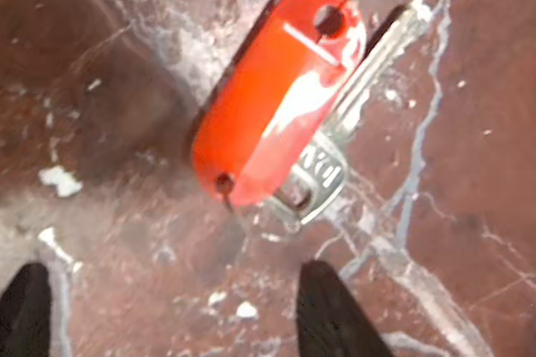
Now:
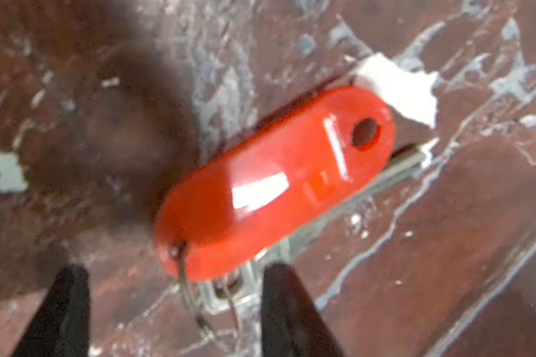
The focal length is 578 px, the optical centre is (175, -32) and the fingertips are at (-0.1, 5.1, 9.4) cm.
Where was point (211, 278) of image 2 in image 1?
[271, 201]
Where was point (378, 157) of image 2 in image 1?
[358, 35]
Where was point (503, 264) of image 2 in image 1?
out of view
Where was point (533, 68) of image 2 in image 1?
out of view
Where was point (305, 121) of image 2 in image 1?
[269, 38]
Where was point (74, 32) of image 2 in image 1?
[46, 64]
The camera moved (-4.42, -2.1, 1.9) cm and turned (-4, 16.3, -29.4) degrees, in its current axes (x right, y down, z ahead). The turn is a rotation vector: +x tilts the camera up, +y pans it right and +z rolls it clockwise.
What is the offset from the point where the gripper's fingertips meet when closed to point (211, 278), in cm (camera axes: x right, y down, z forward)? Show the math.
Match in image 1: (271, 201)
Lens distortion: small
Without the rotation = (271, 201) rotated by (4, -16.3, 29.4) degrees = (-4, 137)
Shift in x = -4 − 211 = -215 px
Pixels from centre = -4 − 175 = -179 px
Depth = (focal length × move right − pixels from centre × move ahead) / shift = (578 × (-4.42) − (-179) × 1.9) / (-215) = (-2554.76 − (-340.1)) / (-215) = -2214.66 / (-215) = 10.3 cm
Right of the camera ≈ 0.6 cm
Down from the camera ≈ 5.2 cm
From the fingertips = (right, down, depth) − fingertips = (0.6, 5.2, 10.3) − (-0.1, 5.1, 9.4) = (0.7, 0.1, 0.9) cm
Would the fingertips close on that exact spot? maybe
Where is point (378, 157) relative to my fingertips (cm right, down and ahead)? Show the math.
Match in image 1: (358, 35)
Lens distortion: small
Without the rotation = (358, 35) rotated by (4, -16.3, 29.4) degrees = (151, 31)
Shift in x = 151 − 378 = -227 px
Pixels from centre = 151 − 175 = -24 px
Depth = (focal length × move right − pixels from centre × move ahead) / shift = (578 × (-4.42) − (-24) × 1.9) / (-227) = (-2554.76 − (-45.6)) / (-227) = -2509.16 / (-227) = 11.1 cm
Right of the camera ≈ 3.9 cm
Down from the camera ≈ 3.4 cm
From the fingertips = (right, down, depth) − fingertips = (3.9, 3.4, 11.1) − (-0.1, 5.1, 9.4) = (4.0, -1.7, 1.7) cm
Would the fingertips close on that exact spot? no
